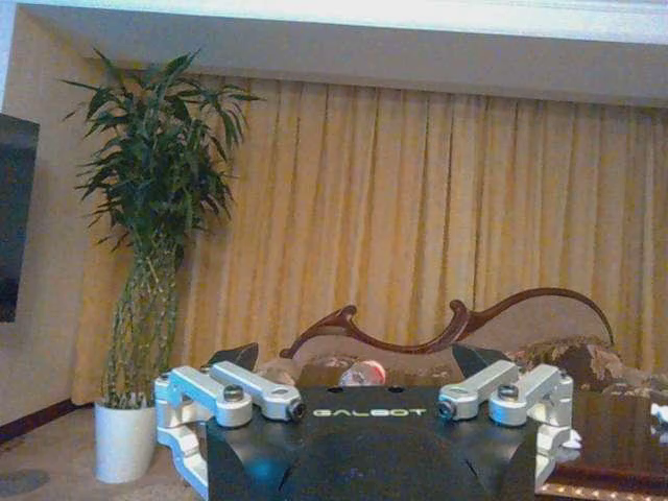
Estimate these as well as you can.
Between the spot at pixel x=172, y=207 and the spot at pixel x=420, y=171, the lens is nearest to the spot at pixel x=172, y=207.
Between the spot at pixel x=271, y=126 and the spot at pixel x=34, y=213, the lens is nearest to the spot at pixel x=34, y=213.
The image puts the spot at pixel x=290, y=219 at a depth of two hundred seventy-four centimetres.
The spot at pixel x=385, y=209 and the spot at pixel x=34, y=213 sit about two hundred six centimetres from each other.
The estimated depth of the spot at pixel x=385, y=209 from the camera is two hundred seventy-one centimetres.
